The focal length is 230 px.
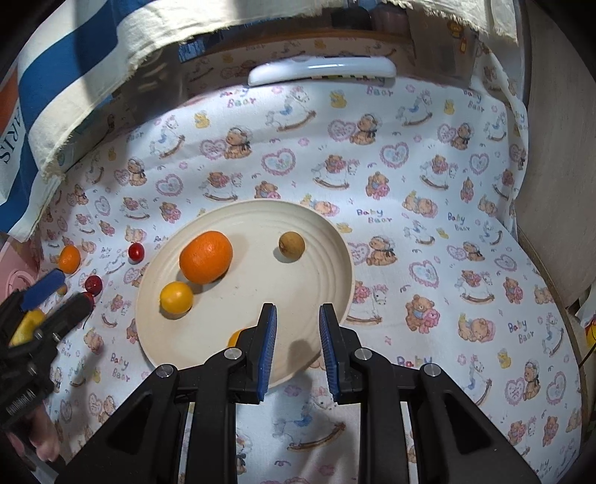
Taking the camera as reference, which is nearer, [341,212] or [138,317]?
[138,317]

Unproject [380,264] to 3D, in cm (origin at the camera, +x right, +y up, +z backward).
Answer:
(7.4, -1.2, -19.7)

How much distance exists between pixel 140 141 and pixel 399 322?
0.310 m

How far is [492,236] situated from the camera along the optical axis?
0.229m

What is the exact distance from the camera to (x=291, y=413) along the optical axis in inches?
4.90

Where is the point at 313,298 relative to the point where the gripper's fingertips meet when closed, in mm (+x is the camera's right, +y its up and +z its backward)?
(11, -1, -50)

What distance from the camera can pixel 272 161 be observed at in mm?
229

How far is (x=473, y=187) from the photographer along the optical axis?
232 millimetres

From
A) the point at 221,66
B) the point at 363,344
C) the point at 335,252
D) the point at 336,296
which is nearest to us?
the point at 363,344

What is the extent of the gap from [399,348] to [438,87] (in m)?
0.254

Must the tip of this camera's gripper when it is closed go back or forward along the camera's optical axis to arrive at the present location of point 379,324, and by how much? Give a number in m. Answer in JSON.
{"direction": "forward", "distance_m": 0.030}

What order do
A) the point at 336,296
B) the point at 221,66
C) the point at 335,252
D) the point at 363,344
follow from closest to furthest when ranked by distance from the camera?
the point at 363,344, the point at 336,296, the point at 335,252, the point at 221,66

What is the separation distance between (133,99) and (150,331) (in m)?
0.255

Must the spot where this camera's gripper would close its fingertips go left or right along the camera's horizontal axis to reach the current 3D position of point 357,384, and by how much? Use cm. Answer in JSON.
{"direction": "right", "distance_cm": 1.9}

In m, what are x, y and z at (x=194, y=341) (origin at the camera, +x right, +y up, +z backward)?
(-0.085, -0.074, -0.163)

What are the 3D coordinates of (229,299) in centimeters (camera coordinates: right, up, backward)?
(-5.9, -4.2, -18.6)

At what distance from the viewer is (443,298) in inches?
6.62

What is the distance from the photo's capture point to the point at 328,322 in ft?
0.330

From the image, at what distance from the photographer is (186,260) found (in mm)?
174

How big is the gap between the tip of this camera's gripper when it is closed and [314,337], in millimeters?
35

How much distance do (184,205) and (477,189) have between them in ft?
1.286

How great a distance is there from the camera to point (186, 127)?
0.184m

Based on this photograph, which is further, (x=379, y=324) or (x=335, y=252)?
(x=335, y=252)

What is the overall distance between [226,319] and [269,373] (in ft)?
0.341

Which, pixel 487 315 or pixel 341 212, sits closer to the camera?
pixel 487 315

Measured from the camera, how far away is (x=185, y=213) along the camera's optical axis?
10.52 inches

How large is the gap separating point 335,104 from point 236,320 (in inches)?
8.30
